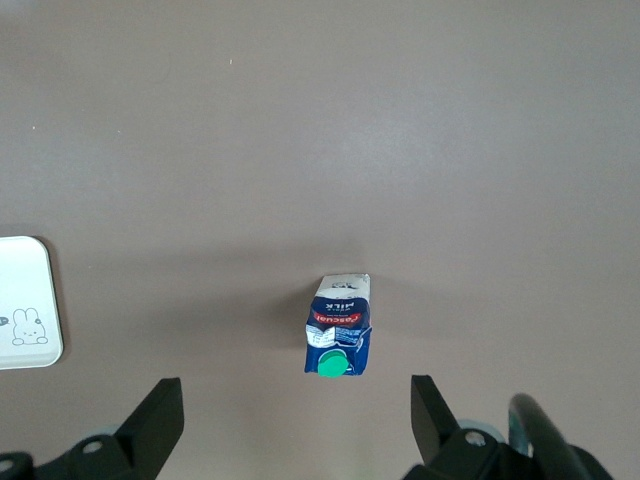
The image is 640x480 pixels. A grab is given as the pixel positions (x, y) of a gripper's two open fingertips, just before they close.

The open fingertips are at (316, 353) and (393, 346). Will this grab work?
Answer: No

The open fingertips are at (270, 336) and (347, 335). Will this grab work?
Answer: No

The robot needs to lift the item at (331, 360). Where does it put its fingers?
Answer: [[299, 340], [377, 334]]

